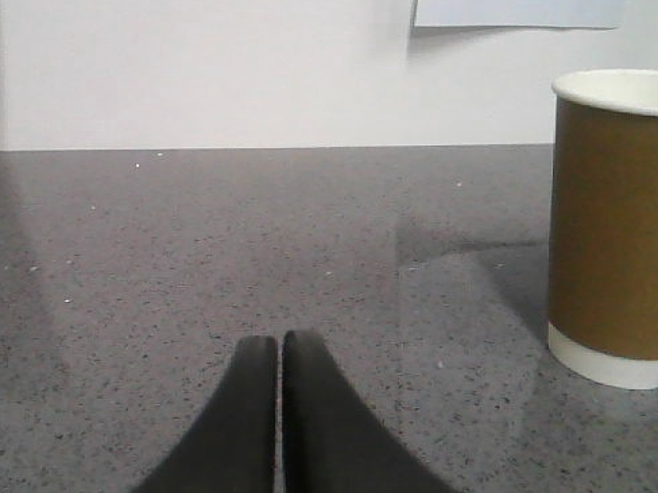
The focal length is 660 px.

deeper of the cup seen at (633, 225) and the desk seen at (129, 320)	The desk
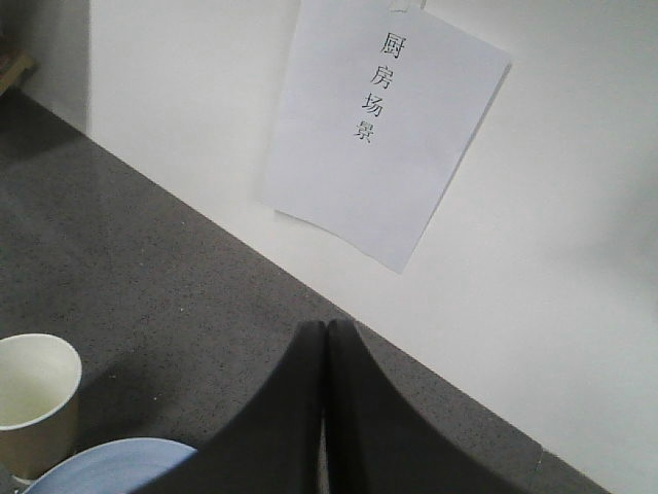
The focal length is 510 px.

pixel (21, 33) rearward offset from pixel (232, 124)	0.190 m
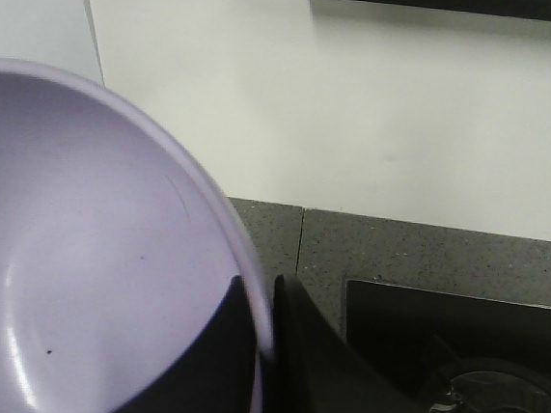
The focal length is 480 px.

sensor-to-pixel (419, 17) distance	0.435 m
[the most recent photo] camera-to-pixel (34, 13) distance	0.477 m
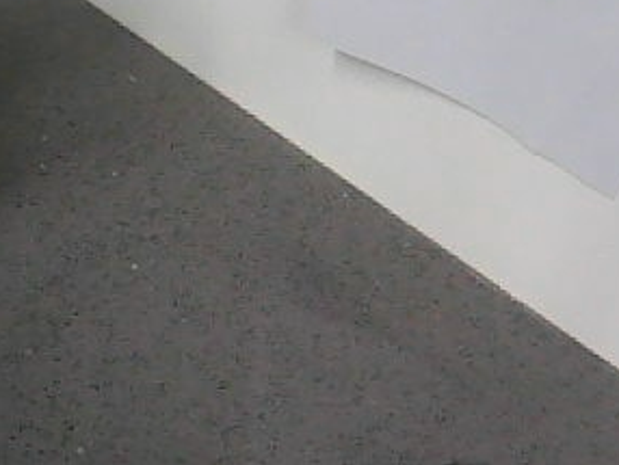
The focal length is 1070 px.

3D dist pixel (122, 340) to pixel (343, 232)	0.161 m
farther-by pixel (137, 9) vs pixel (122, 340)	0.170 m
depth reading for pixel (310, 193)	0.721 m
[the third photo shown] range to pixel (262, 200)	0.639 m
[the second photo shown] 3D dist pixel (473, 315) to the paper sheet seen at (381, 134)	0.237 m
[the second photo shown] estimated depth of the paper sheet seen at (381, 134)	0.562 m
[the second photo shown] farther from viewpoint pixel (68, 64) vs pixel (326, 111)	Pixel (68, 64)
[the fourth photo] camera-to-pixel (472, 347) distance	0.649 m
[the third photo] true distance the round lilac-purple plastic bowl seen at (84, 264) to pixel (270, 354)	0.091 m
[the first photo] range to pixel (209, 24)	0.604 m
